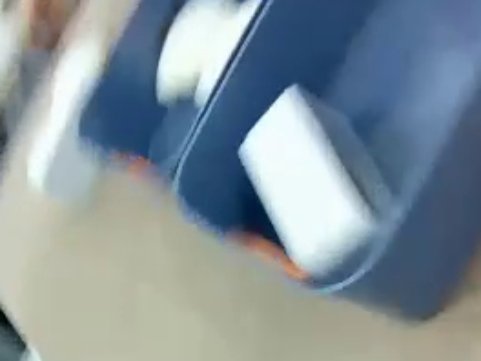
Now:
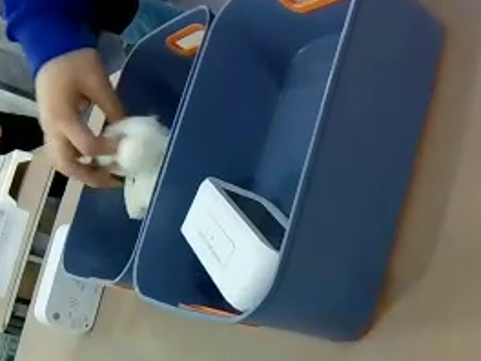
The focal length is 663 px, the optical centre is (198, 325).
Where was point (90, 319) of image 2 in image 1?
[85, 189]
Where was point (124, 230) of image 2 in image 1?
[150, 111]
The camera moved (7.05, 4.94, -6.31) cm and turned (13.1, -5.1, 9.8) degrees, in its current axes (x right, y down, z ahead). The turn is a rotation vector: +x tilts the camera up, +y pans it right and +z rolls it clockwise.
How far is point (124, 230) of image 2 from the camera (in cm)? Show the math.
Match in image 1: (150, 111)
Lens distortion: too large to triangulate
Depth ≈ 73.9 cm
